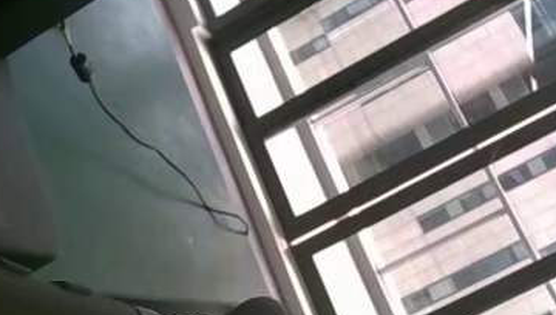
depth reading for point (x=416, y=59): 3.3 m
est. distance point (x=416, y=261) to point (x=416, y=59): 1.0 m
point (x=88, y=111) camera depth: 0.6 m
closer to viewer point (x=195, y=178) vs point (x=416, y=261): point (x=195, y=178)
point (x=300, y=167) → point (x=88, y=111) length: 2.8 m
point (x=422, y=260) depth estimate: 3.1 m
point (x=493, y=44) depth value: 3.2 m
